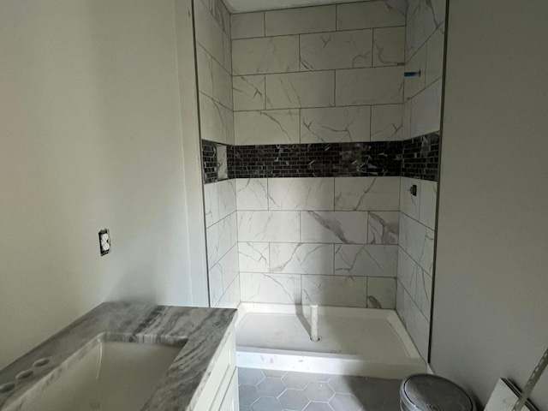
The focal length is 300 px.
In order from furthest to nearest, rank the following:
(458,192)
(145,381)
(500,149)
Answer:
1. (458,192)
2. (500,149)
3. (145,381)

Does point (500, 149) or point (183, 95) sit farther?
point (183, 95)

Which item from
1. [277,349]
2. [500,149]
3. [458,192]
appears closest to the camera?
[500,149]

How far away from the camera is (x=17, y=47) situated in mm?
801

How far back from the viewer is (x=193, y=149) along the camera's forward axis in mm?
1808

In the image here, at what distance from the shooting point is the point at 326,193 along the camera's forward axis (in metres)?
2.54

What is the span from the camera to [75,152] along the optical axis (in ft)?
3.28

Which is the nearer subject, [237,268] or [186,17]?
[186,17]

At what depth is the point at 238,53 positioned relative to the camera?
2504 millimetres

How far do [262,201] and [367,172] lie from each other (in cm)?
91

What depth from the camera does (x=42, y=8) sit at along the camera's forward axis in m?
0.88

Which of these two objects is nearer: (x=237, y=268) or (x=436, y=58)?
(x=436, y=58)

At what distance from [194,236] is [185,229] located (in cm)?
8

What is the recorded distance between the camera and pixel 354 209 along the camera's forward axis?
2527 millimetres

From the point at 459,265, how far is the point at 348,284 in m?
1.26

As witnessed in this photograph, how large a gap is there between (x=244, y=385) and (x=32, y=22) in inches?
79.3

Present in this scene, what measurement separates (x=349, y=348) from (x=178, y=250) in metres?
1.43

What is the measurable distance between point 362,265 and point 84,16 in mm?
2386

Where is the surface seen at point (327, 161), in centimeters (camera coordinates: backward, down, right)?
(-251, -37, 44)

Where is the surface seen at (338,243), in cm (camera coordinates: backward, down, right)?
(-258, 33, 55)

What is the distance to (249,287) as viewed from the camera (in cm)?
275

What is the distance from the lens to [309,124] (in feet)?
8.15

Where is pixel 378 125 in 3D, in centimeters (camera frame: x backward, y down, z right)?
(-241, -64, 83)
